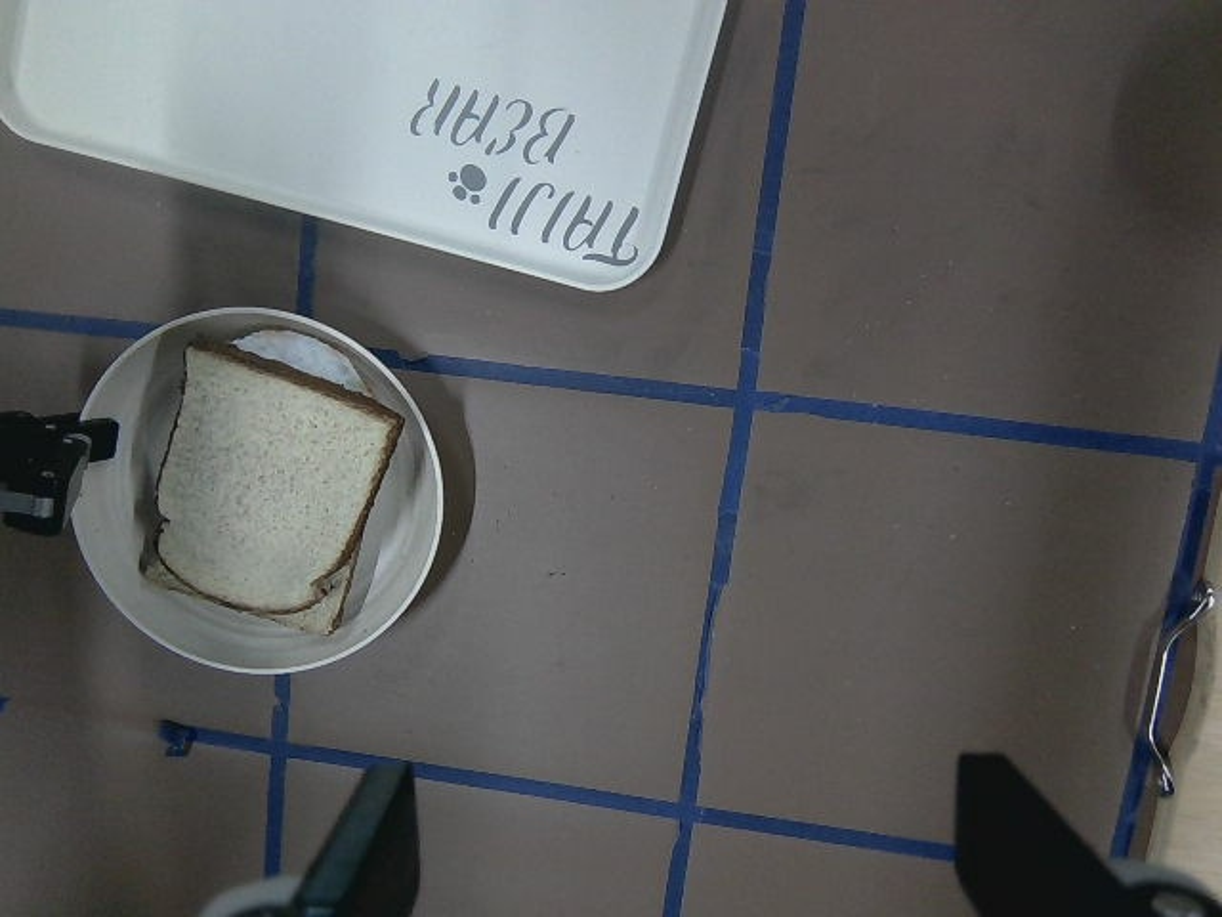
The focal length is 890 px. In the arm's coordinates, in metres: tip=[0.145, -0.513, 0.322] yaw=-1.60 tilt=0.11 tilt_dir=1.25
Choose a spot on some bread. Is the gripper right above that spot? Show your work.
Bread: at (277, 457)
Spot straight below the gripper: (699, 516)
Offset right in the image ≈ -0.217 m
Offset up in the image ≈ 0.038 m
Image right, in the arm's axes = (cos(yaw), sin(yaw)) = (cos(-1.60), sin(-1.60)) = (-0.029, -1.000)
Image up, in the arm's axes = (-sin(yaw), cos(yaw)) = (1.000, -0.029)
Move = offset right * image right + offset up * image up = -0.217 * (-0.029, -1.000) + 0.038 * (1.000, -0.029) = (0.044, 0.216) m
Goal = tip + move = (0.145, -0.513) + (0.044, 0.216) = (0.189, -0.297) m
Distance to move = sqrt(0.044^2 + 0.216^2) = 0.220 m
Lined up (within 0.02 m)? 0.220 >= 0.02, so no
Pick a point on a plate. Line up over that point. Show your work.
Plate: at (138, 392)
Spot straight below the gripper: (699, 516)
Offset right in the image ≈ -0.302 m
Offset up in the image ≈ 0.073 m
Image right, in the arm's axes = (cos(yaw), sin(yaw)) = (cos(-1.60), sin(-1.60)) = (-0.029, -1.000)
Image up, in the arm's axes = (-sin(yaw), cos(yaw)) = (1.000, -0.029)
Move = offset right * image right + offset up * image up = -0.302 * (-0.029, -1.000) + 0.073 * (1.000, -0.029) = (0.082, 0.300) m
Goal = tip + move = (0.145, -0.513) + (0.082, 0.300) = (0.227, -0.213) m
Distance to move = sqrt(0.082^2 + 0.300^2) = 0.311 m
Lined up before moving (within 0.02 m)? 0.311 >= 0.02, so no
